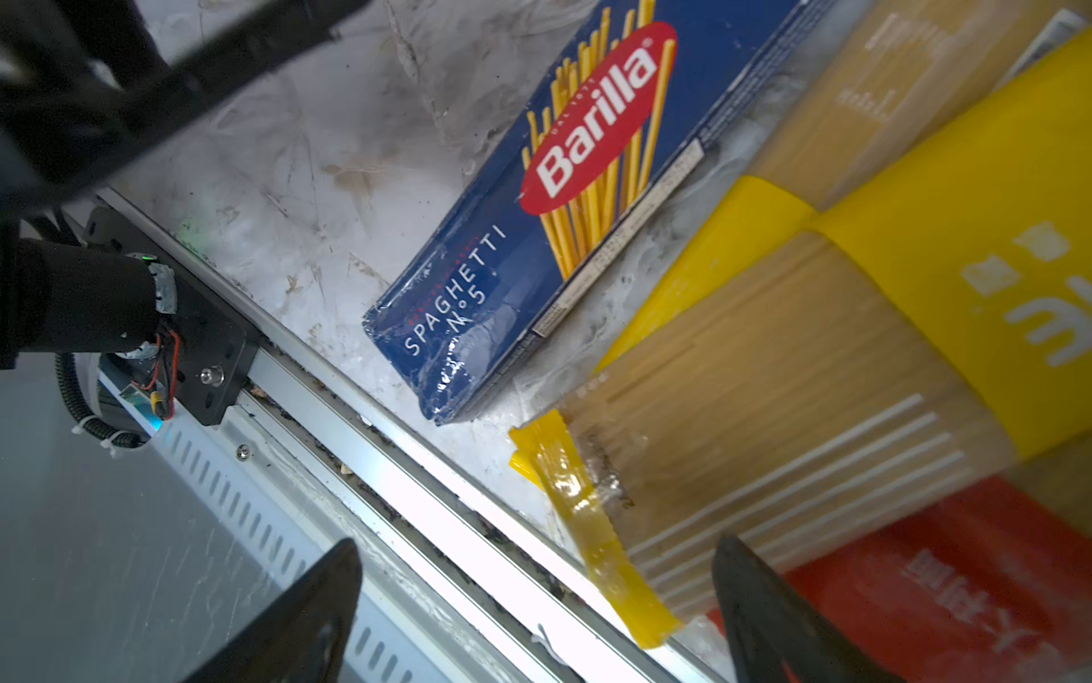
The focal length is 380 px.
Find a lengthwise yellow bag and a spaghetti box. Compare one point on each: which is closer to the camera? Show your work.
Lengthwise yellow bag: pixel (968, 229), depth ≈ 10.8 cm
Spaghetti box: pixel (657, 74), depth ≈ 15.0 cm
Comparison: 10.8 < 15.0
Closer to the camera: lengthwise yellow bag
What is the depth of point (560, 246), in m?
0.161
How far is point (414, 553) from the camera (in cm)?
21.3
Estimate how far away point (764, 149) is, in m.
0.154
